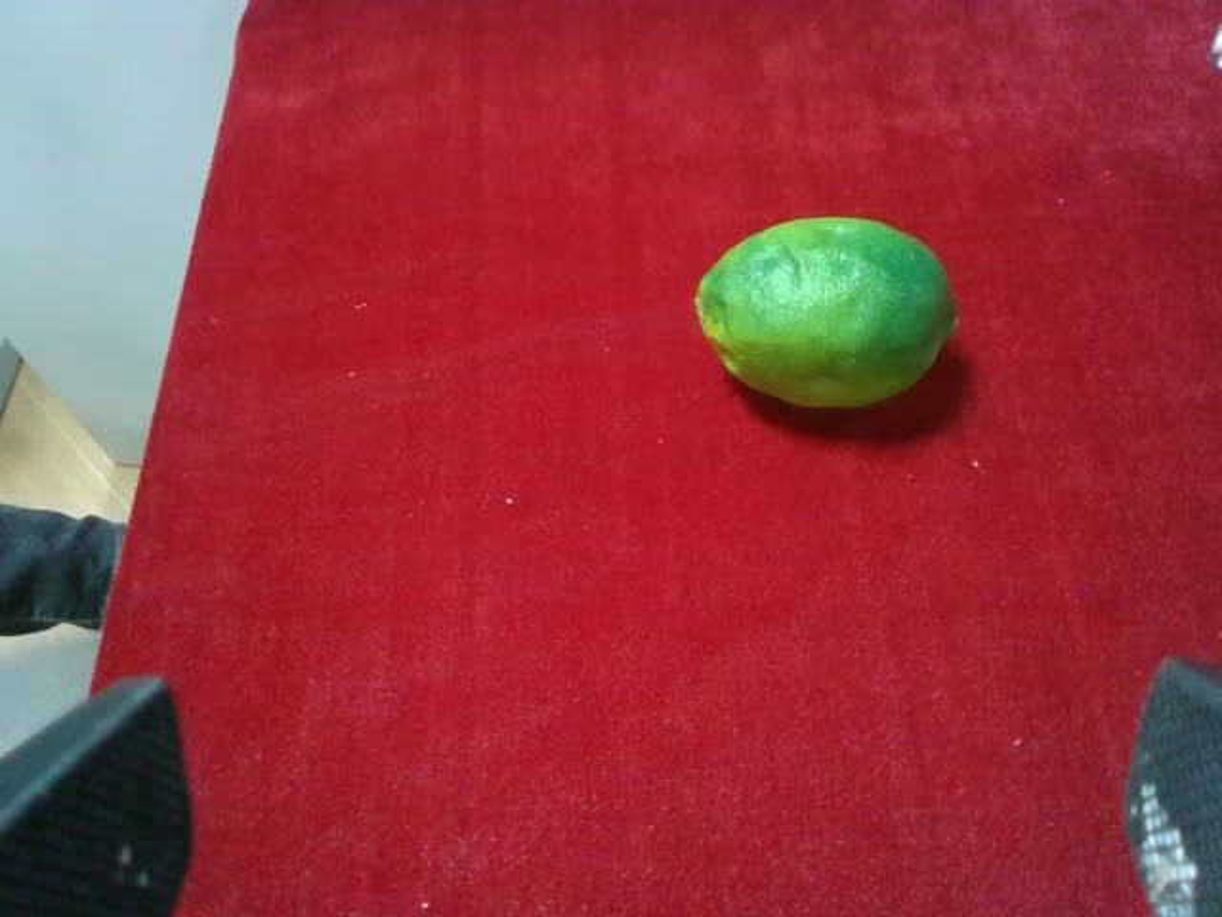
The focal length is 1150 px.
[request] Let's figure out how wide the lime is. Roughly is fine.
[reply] about 83 millimetres
